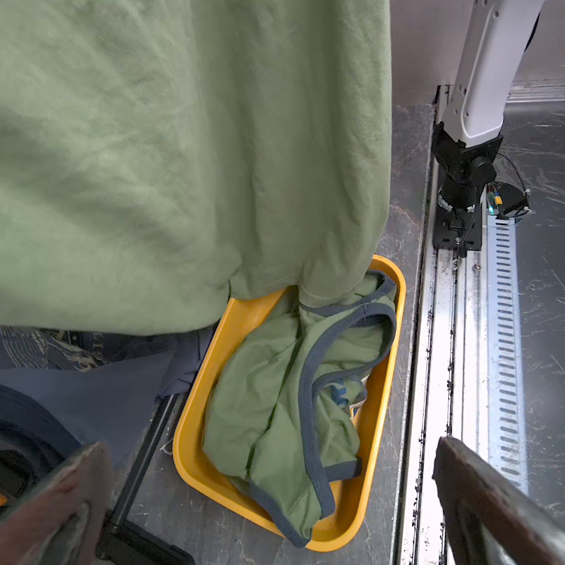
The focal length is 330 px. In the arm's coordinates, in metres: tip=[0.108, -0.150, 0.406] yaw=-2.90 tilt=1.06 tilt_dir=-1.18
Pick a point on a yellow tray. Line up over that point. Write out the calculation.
Yellow tray: at (335, 530)
Spot straight below the gripper: (348, 494)
Error right in the image ≈ -0.017 m
Error up in the image ≈ -0.031 m
Image right, in the arm's axes = (cos(yaw), sin(yaw)) = (cos(-2.90), sin(-2.90)) = (-0.971, -0.239)
Image up, in the arm's axes = (-sin(yaw), cos(yaw)) = (0.239, -0.971)
Move = error right · image right + error up · image up = -0.017 · (-0.971, -0.239) + (-0.031) · (0.239, -0.971) = (0.009, 0.034) m
Goal = tip + move = (0.108, -0.150) + (0.009, 0.034) = (0.117, -0.116) m
Distance to move = √(0.009² + 0.034²) = 0.035 m
Lined up before moving (within 0.02 m)? 0.035 ≥ 0.02, so no
